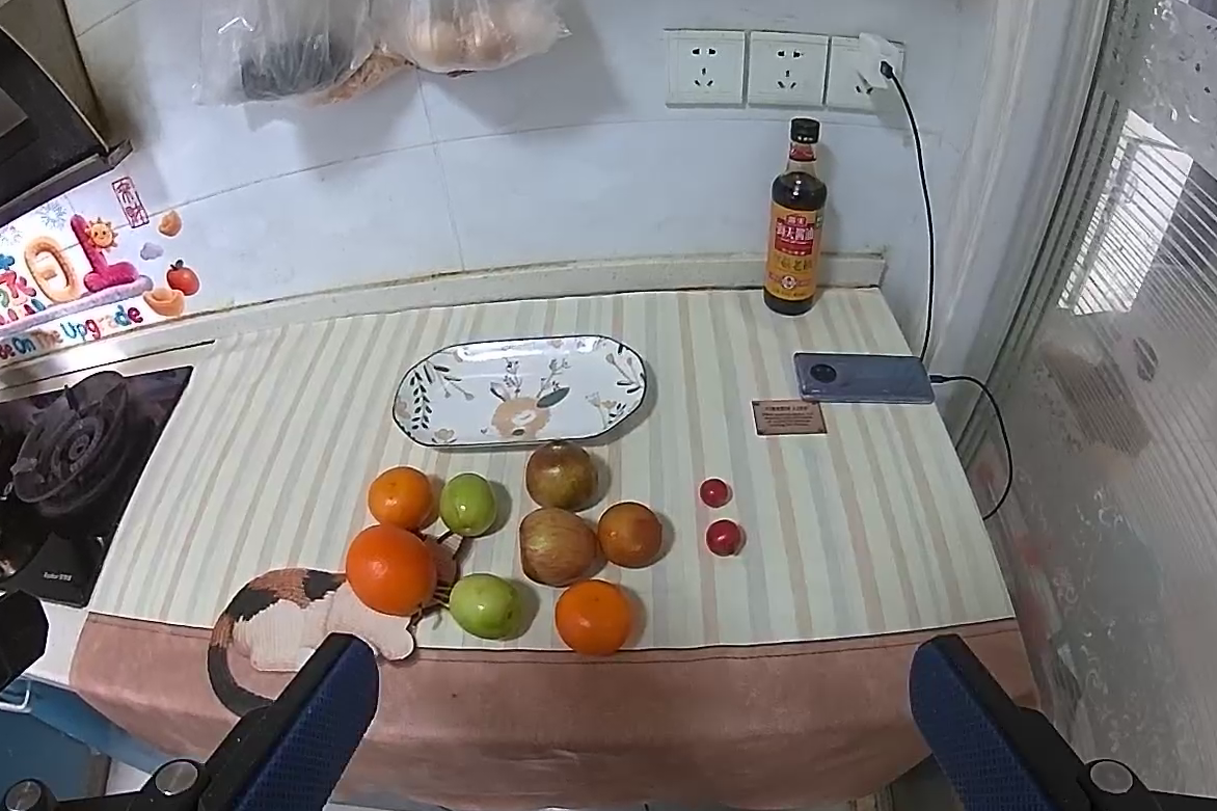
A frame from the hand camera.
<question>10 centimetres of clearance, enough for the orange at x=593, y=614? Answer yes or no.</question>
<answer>Yes</answer>
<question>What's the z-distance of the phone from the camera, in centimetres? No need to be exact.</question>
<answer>68 centimetres</answer>
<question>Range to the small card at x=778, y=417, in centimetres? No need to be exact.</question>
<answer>66 centimetres</answer>
